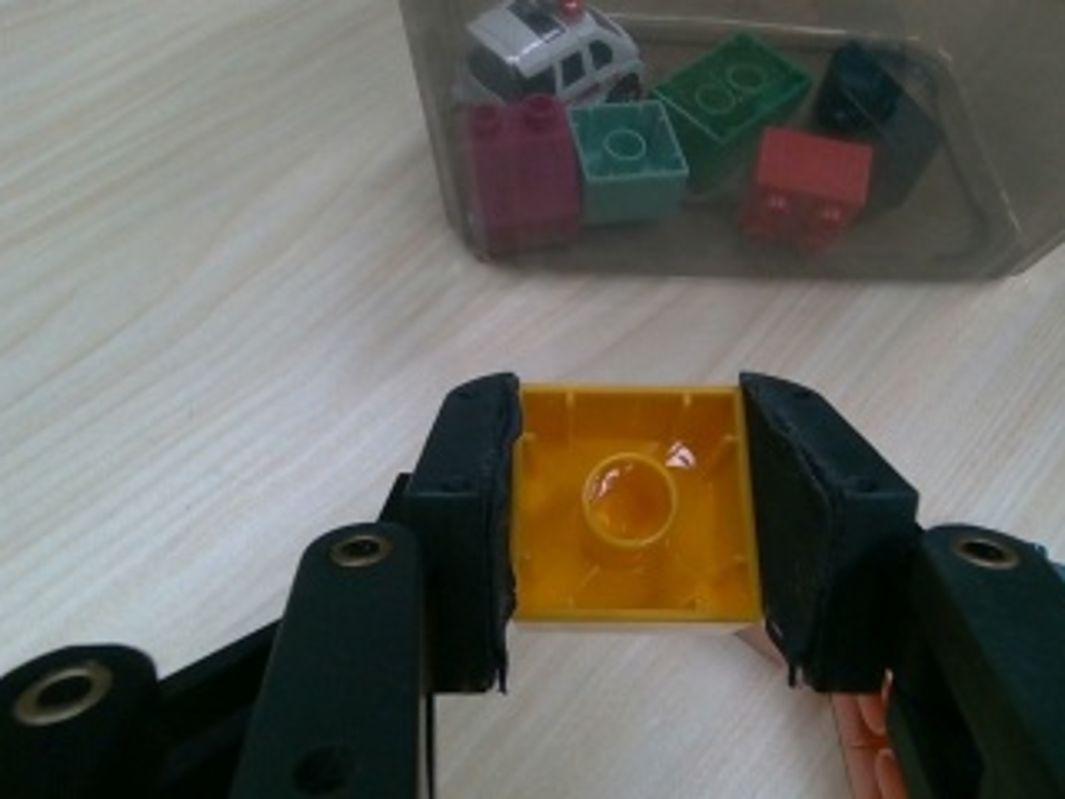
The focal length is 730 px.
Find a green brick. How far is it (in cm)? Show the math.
Position in the image: (730, 98)
Opposite edges: (679, 141), (779, 53)
Apparent span = sqrt((779 - 679)**2 + (141 - 53)**2) = 133 px
True span ~ 3.0 cm
Distance from the camera = focal length * true span / apparent span = 730 * 3.0 / 133 = 16.5 cm
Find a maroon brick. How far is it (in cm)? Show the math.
Position in the image: (520, 164)
Opposite edges: (473, 180), (579, 165)
Apparent span = sqrt((579 - 473)**2 + (180 - 165)**2) = 107 px
True span ~ 2.8 cm
Distance from the camera = focal length * true span / apparent span = 730 * 2.8 / 107 = 19.1 cm
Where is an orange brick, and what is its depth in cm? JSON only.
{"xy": [627, 507], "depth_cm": 10.1}
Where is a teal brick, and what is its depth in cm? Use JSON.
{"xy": [627, 154], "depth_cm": 18.0}
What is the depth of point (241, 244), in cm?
22.5
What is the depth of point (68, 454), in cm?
19.1
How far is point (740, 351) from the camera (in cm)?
22.1
